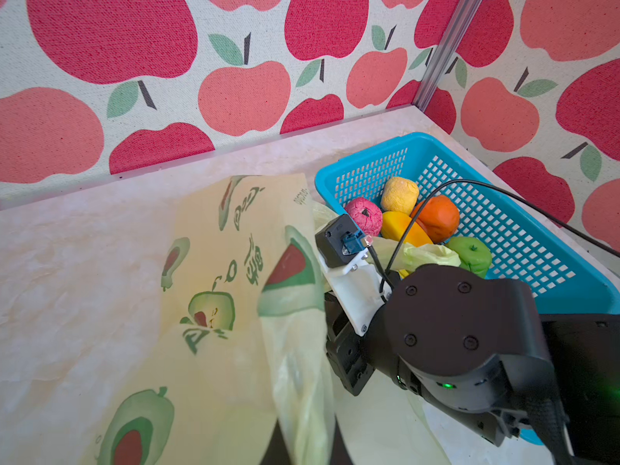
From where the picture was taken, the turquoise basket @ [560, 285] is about 373mm away.
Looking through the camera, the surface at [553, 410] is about 128mm away.
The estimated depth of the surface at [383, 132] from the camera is 637mm.
